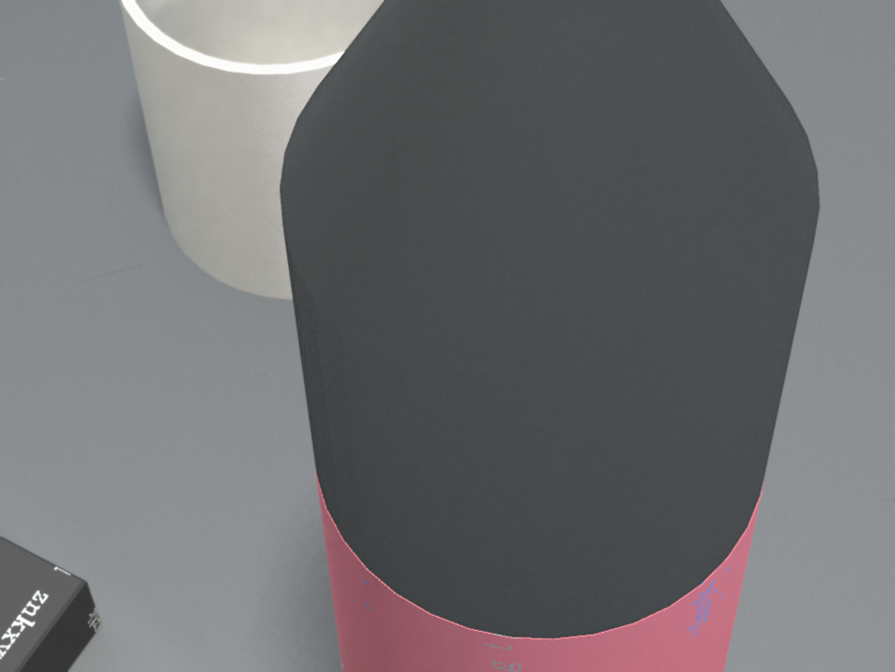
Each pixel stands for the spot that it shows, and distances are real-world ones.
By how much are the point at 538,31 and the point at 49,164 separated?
386 mm

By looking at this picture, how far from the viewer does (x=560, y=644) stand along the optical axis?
1.212 ft

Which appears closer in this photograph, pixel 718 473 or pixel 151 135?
pixel 718 473

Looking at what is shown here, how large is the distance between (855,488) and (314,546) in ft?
0.498

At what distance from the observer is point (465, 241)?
0.295 meters

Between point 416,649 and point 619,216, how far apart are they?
0.415ft

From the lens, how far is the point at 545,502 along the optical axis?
32.8 centimetres

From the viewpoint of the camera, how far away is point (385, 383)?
31.5cm

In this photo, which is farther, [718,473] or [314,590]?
[314,590]

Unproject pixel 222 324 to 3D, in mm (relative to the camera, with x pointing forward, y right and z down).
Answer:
(601, -67, -3)

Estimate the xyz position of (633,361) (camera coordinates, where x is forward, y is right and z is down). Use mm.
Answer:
(303, 28, 4)

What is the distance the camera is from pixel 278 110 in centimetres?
53.7

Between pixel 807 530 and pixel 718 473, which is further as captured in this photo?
pixel 807 530

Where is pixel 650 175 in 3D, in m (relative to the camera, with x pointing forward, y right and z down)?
(0.291, 0.029, -0.023)

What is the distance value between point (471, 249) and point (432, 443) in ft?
0.132

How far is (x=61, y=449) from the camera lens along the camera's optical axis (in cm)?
57.7

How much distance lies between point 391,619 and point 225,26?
28.7 centimetres

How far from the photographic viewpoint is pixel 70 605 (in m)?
0.520

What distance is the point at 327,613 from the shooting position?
545 millimetres

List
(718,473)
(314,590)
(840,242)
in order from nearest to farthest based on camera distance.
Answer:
(718,473) → (314,590) → (840,242)

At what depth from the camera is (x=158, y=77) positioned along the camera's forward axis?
21.52 inches

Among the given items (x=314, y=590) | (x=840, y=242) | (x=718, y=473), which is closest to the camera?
(x=718, y=473)

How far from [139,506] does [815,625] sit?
189 mm
